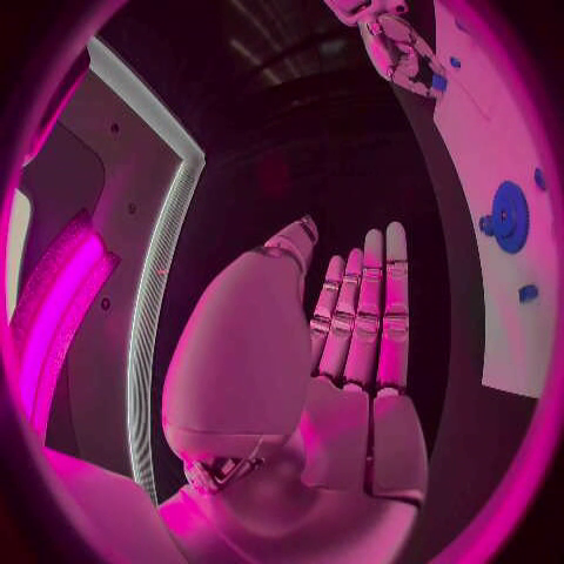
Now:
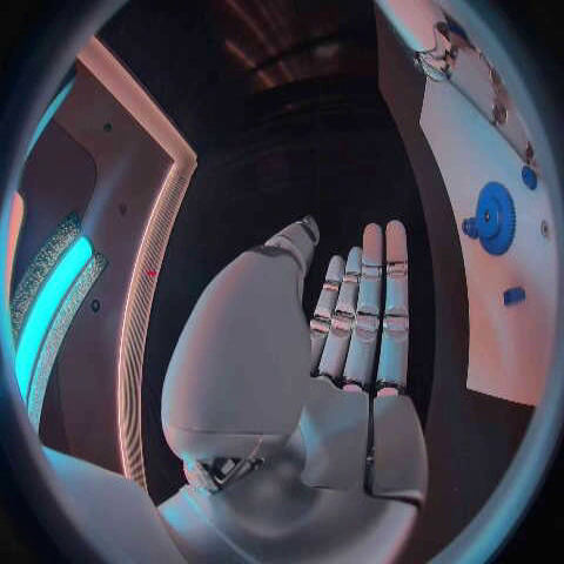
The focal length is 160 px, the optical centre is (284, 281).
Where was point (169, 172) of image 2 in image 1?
[178, 171]
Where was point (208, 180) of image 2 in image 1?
[216, 179]
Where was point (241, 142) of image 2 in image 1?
[249, 140]
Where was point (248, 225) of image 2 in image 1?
[258, 223]
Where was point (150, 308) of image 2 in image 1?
[160, 308]
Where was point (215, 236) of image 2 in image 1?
[225, 235]
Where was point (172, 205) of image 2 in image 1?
[180, 204]
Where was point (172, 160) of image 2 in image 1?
[180, 159]
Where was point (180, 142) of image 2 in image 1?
[187, 142]
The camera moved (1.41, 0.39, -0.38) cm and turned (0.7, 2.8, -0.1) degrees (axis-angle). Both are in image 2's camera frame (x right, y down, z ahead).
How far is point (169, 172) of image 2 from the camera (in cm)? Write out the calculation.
In image 1: (178, 171)
Lens distortion: too large to triangulate
Depth by eye ≈ 114.6 cm
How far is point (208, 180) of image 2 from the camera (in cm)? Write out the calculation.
In image 1: (216, 179)
Lens distortion: too large to triangulate
Depth by eye ≈ 120.9 cm
